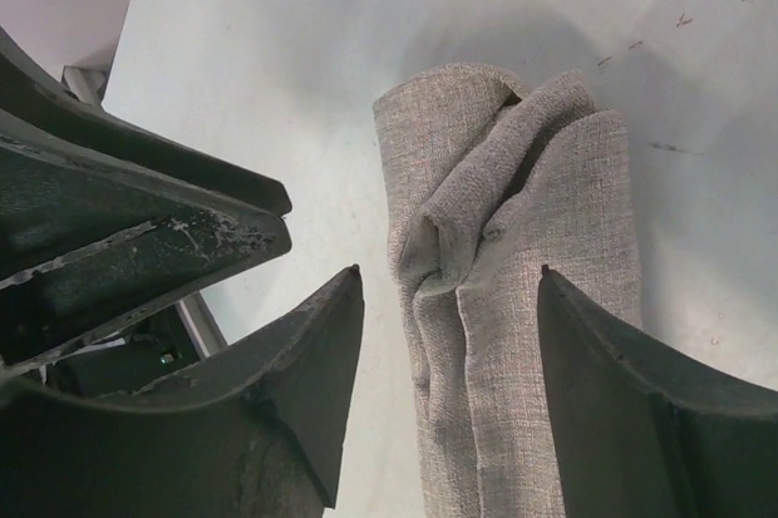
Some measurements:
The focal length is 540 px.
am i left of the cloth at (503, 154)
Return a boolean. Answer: True
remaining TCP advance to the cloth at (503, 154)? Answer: ~2.6 centimetres
